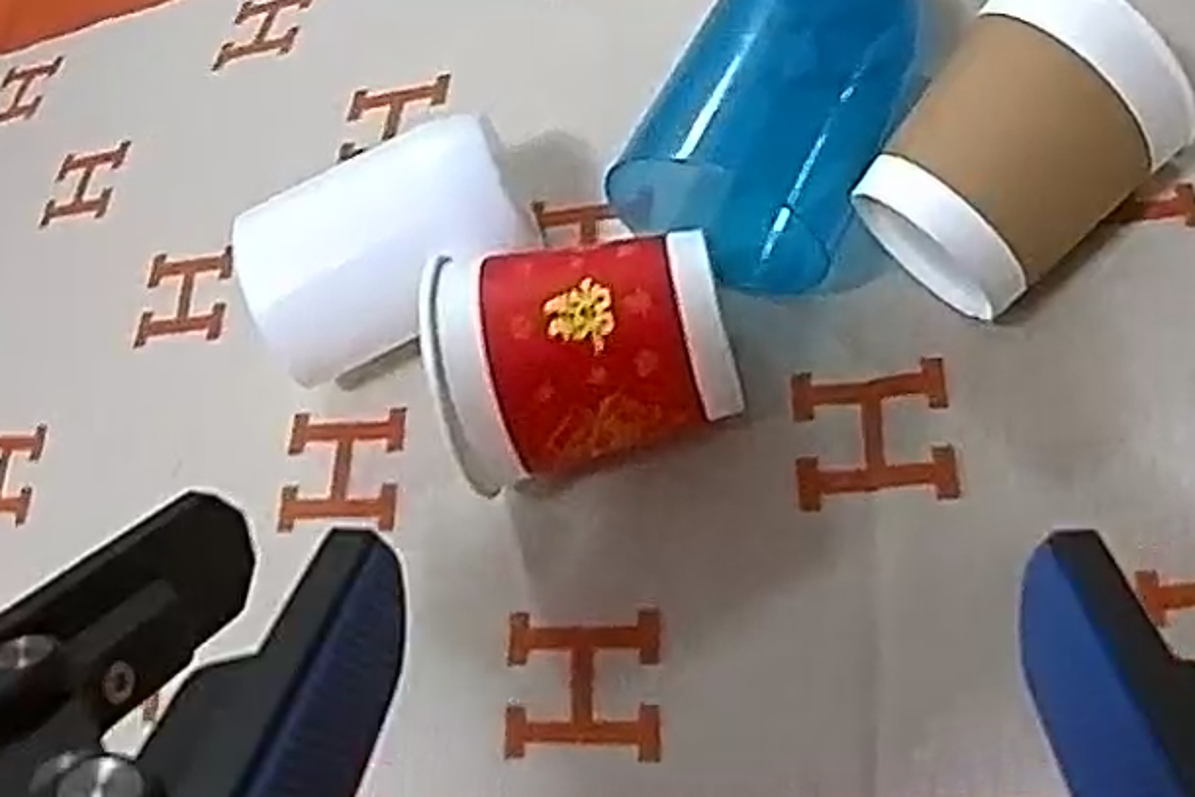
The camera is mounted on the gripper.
Which side of centre, left or right, is the only one the brown sleeved cup at (x=1060, y=102) is absent from?
=> Left
If you stuck a marker halfway between the blue plastic cup at (x=778, y=102) and the brown sleeved cup at (x=1060, y=102), which side of the marker would the brown sleeved cup at (x=1060, y=102) be on, right or left?
=> Right
Relative to the blue plastic cup at (x=778, y=102), is steering to the right a move toward or away from it?
=> Toward
